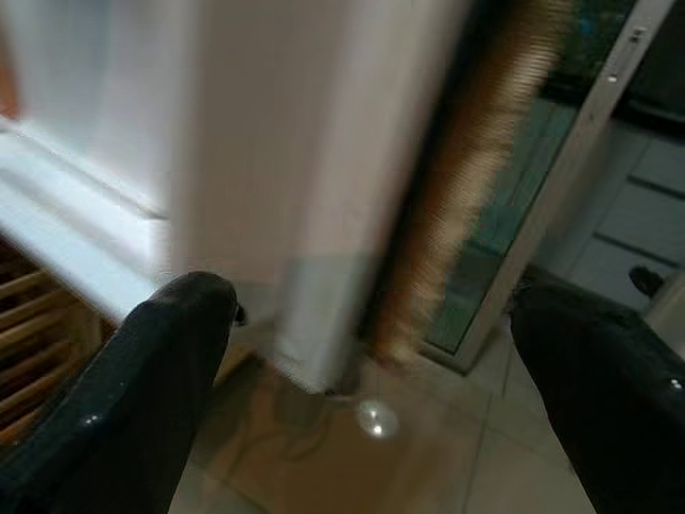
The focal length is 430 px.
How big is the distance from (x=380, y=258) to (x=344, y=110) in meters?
0.054

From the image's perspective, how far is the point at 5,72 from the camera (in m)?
0.257

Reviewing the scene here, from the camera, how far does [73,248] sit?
20.0cm

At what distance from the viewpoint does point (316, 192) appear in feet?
0.458

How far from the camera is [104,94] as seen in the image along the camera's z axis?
9.40 inches

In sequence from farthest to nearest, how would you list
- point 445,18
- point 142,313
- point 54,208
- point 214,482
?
point 214,482 → point 54,208 → point 445,18 → point 142,313

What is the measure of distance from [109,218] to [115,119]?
6.1 cm

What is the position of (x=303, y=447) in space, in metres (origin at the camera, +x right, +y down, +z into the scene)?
(-0.083, 0.397, 0.893)

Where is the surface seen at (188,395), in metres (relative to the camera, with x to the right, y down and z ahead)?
(-0.027, 0.025, 0.077)

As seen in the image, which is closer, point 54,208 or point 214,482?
point 54,208

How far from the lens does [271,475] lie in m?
0.843

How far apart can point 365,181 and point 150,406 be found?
9.3 cm

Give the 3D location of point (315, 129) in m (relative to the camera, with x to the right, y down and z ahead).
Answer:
(-0.009, -0.038, 0.131)

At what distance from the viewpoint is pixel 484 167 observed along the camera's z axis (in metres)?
0.143

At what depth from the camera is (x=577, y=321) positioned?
0.075 metres

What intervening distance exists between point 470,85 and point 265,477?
0.879 meters

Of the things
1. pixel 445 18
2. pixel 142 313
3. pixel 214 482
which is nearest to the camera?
pixel 142 313

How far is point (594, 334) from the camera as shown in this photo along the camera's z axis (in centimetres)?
7.1

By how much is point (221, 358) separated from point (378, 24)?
0.099 metres

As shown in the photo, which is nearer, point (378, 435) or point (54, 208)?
point (54, 208)

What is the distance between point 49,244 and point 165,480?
175mm

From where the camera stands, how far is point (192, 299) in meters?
0.079

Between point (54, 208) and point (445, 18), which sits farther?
point (54, 208)
